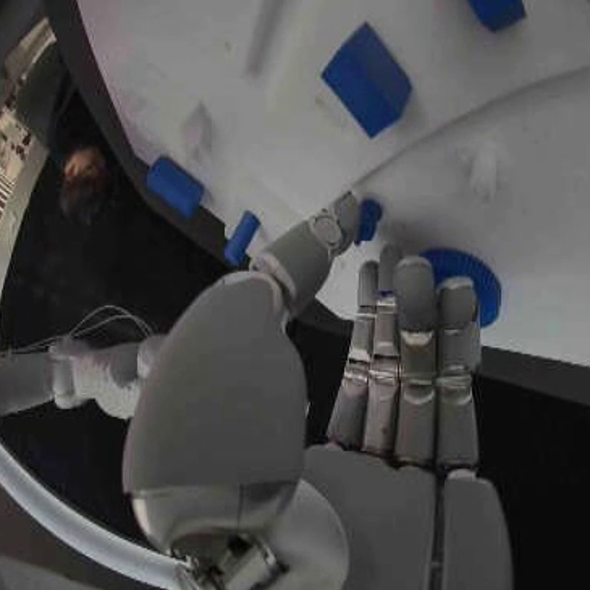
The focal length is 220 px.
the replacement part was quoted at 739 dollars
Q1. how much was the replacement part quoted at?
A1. 739 dollars

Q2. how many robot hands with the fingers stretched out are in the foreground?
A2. just one

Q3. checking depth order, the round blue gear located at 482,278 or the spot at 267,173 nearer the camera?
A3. The round blue gear located at 482,278 sits closer.

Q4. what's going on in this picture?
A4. a grey robot hand is reaching over the edge of a white surface with some blue pieces scattered on it.

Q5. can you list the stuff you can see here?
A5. a grey robot hand, several blue pieces, a white surface with a dark edge, and some thin pale wires.

